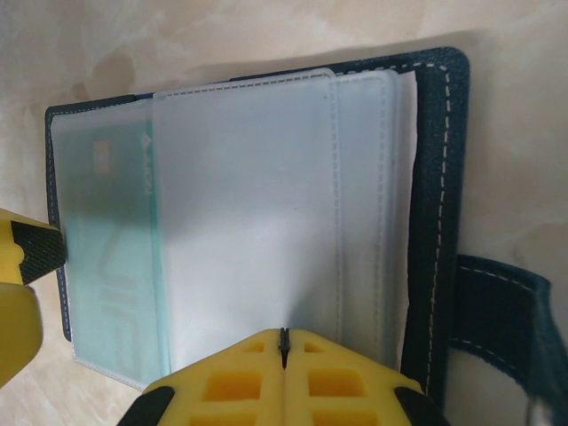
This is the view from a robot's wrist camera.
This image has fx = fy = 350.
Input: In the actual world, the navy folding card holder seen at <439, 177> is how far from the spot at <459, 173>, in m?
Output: 0.004
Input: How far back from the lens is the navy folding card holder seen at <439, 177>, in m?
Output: 0.074
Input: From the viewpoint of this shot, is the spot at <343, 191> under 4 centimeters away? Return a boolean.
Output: False
